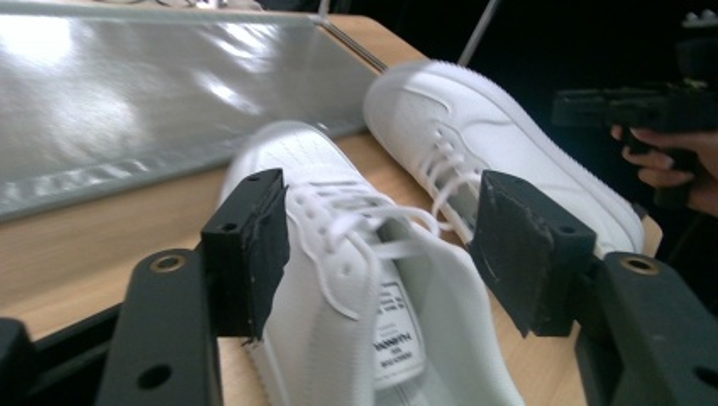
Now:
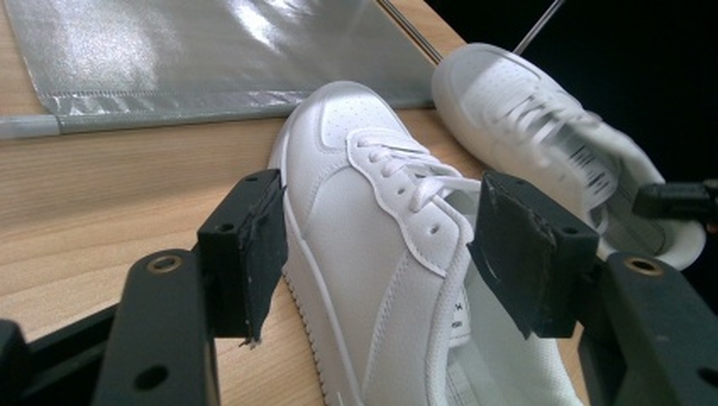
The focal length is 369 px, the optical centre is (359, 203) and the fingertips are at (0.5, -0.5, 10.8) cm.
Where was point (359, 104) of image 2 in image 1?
[296, 143]
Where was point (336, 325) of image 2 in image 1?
[277, 374]
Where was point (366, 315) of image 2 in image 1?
[297, 364]
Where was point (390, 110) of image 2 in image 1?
[330, 143]
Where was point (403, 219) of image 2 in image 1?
[321, 261]
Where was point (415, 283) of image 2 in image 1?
[331, 328]
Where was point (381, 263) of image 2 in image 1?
[305, 307]
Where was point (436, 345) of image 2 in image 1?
[354, 392]
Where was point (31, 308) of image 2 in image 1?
out of view
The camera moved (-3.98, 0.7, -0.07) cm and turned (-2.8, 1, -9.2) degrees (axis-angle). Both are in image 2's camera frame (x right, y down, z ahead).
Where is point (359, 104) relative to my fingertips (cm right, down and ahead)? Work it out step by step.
Same point in image 1: (296, 143)
Lens distortion: small
Without the rotation = (296, 143) rotated by (2.8, -1, 9.2) degrees = (301, 114)
Parallax in x = 301 - 359 = -58 px
Pixels from centre = 301 - 359 = -58 px
Depth = (focal length * move right - pixels from centre * move ahead) / parallax = (369 * (-3.98) - (-58) * (-0.07)) / (-58) = (-1468.62 - 4.06) / (-58) = -1472.68 / (-58) = 25.4 cm
Right of the camera = (x - centre x) * depth / focal length = (359 - 359) * 25.4 / 369 = 0.0 cm
Down from the camera = (y - centre y) * depth / focal length = (104 - 203) * 25.4 / 369 = -6.8 cm
Offset = (right, down, depth) - fingertips = (0.0, -6.8, 25.4) - (0.5, -0.5, 10.8) = (-0.5, -6.3, 14.6) cm
Between the fingers? no
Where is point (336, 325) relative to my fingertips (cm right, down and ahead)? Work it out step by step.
Same point in image 1: (277, 374)
Lens distortion: small
Without the rotation = (277, 374) rotated by (2.8, -1, 9.2) degrees = (247, 338)
Parallax in x = 247 - 336 = -89 px
Pixels from centre = 247 - 359 = -112 px
Depth = (focal length * move right - pixels from centre * move ahead) / parallax = (369 * (-3.98) - (-112) * (-0.07)) / (-89) = (-1468.62 - 7.84) / (-89) = -1476.46 / (-89) = 16.6 cm
Right of the camera = (x - centre x) * depth / focal length = (336 - 359) * 16.6 / 369 = -1.0 cm
Down from the camera = (y - centre y) * depth / focal length = (325 - 203) * 16.6 / 369 = 5.5 cm
Offset = (right, down, depth) - fingertips = (-1.0, 5.5, 16.6) - (0.5, -0.5, 10.8) = (-1.5, 6.0, 5.8) cm
Between the fingers? no
